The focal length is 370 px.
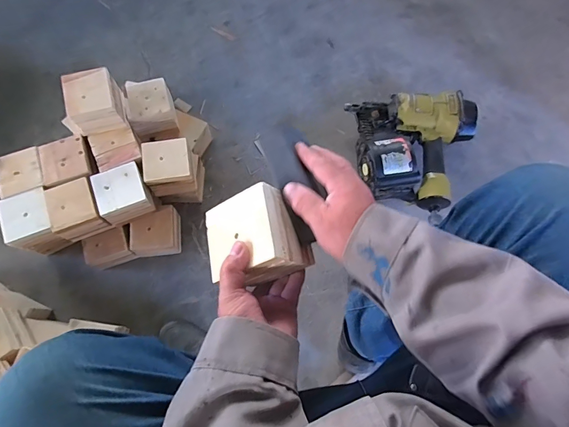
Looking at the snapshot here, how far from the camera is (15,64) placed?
1019 millimetres

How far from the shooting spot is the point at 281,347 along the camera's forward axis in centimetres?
36.3

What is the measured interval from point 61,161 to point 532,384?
84.7cm

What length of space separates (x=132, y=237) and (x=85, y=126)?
0.246 meters

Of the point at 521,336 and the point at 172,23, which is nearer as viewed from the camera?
the point at 521,336

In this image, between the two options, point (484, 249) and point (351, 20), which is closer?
point (484, 249)

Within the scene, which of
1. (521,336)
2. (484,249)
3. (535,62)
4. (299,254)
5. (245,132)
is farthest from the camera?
(535,62)

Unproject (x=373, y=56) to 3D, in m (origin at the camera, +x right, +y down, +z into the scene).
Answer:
(0.256, -0.452, 1.051)

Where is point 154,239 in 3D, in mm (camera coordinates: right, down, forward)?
(-285, 58, 800)

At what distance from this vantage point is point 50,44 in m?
1.039

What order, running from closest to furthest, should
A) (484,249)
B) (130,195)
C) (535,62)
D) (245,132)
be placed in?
1. (484,249)
2. (130,195)
3. (245,132)
4. (535,62)

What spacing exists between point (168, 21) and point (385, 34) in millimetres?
651

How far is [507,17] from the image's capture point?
1.085m

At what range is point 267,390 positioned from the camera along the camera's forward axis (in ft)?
1.095

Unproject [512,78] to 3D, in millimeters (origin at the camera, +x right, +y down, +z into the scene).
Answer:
(674, -397, 1080)

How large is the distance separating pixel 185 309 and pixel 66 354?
45.3 centimetres

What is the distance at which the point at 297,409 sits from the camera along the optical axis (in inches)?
14.09

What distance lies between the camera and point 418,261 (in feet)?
1.101

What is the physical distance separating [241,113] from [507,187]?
673mm

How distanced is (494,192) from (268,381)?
36.2 centimetres

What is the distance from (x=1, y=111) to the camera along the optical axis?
98.7cm

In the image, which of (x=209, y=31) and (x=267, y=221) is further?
(x=209, y=31)

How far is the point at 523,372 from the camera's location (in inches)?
10.82
